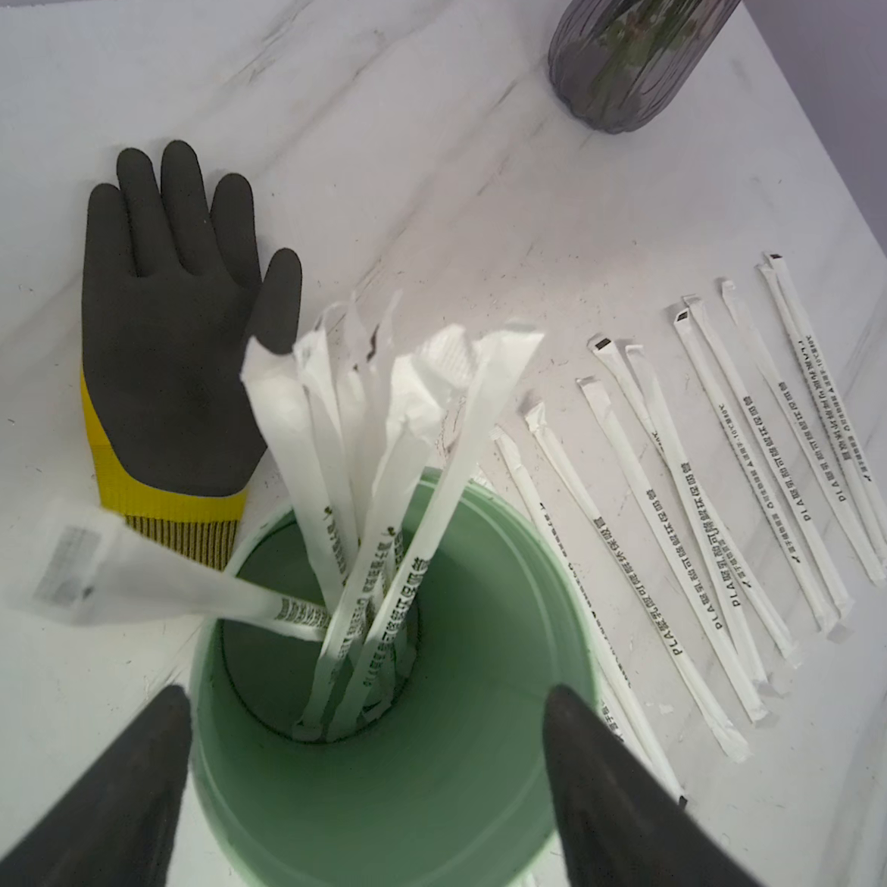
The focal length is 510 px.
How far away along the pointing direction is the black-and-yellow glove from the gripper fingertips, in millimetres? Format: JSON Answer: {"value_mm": 211}
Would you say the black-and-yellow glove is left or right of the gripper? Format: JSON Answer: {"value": "left"}
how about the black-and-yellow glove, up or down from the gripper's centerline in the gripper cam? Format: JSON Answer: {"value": "up"}
